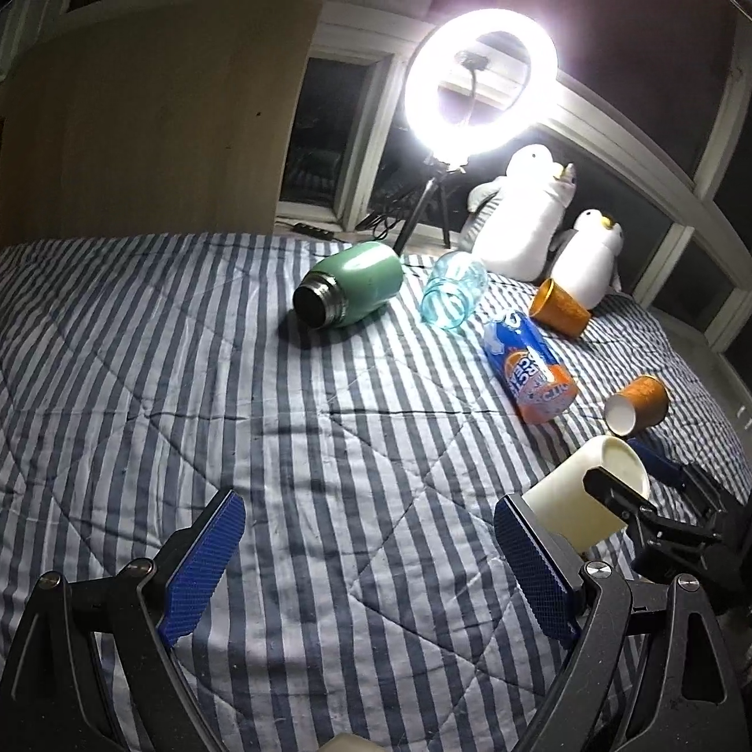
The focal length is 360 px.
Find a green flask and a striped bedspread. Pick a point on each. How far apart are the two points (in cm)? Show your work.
Green flask: at (360, 277), depth ≈ 34.1 cm
Striped bedspread: at (103, 384), depth ≈ 24.5 cm
Offset in the image plane ≈ 24.5 cm
Depth offset = 34.1 − 24.5 = 9.6 cm
Straight-line distance = √(offset in the image plane² + depth offset²) = √(24.5² + 9.6²) = 26.3 cm
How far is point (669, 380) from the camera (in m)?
0.478
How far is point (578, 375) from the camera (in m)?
0.431
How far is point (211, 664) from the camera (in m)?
0.141
